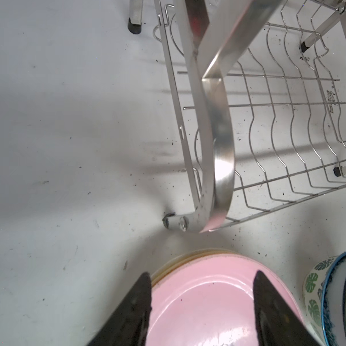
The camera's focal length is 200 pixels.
Tell me the end-effector-frame translation to the blue-patterned bowl seen at x=330, y=302.
A: left 13.9 centimeters, up 12.5 centimeters, forward 6.3 centimeters
B: right 13.9 centimeters, down 12.5 centimeters, forward 6.3 centimeters
C: right 13.9 centimeters, up 12.5 centimeters, forward 6.3 centimeters
D: left 13.9 centimeters, down 12.5 centimeters, forward 6.3 centimeters
B

Does the end effector need a leftward or rightward shift to align with the leaf-print bowl seen at x=312, y=287?
A: right
B: left
A

Please report the distance between the fingertips and the pink plate seen at x=201, y=302.
A: 12.2 centimeters
B: 7.8 centimeters
A

If the end effector travels 3.3 centimeters straight along where it's pointed, does it stop short of the dish rack seen at x=220, y=167?
A: No
B: Yes
A

If I wanted my jaws lined up with the dish rack seen at x=220, y=167, how far would I slide sideways?
right 1.0 centimeters

